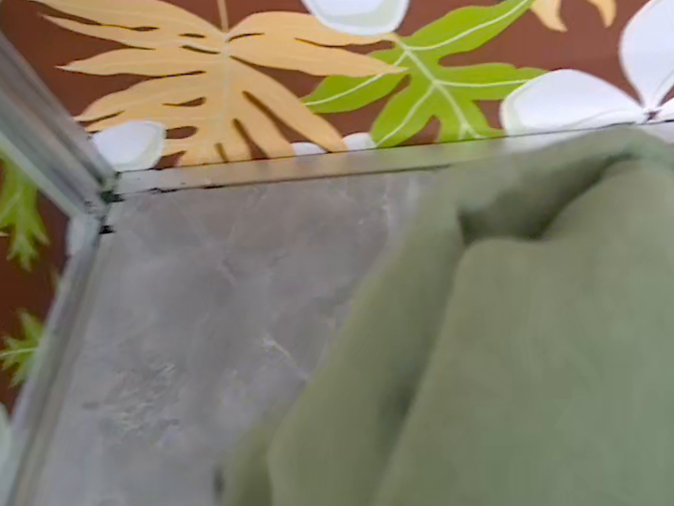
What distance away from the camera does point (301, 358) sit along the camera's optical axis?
1.446 ft

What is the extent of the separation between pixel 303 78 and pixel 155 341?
0.676 feet

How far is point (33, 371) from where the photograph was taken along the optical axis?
556mm

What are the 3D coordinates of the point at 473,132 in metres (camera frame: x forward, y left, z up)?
(0.512, -0.114, 0.092)

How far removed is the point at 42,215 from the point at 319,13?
290 mm

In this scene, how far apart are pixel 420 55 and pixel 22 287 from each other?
35.2cm

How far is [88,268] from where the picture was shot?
1.818 feet

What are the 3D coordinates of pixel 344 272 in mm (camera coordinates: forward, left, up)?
(465, -9, -12)

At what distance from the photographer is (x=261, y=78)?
0.495m

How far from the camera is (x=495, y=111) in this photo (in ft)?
1.608

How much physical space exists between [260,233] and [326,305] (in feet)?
0.277

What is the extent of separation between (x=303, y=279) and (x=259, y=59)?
0.502 feet

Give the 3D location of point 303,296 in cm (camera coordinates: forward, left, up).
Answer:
(46.4, 2.0, -2.8)

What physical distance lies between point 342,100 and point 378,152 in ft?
0.159

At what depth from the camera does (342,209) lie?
49.2cm

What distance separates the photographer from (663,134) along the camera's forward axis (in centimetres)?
45.0

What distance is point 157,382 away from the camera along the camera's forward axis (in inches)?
18.30

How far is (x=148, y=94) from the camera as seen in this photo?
526 millimetres
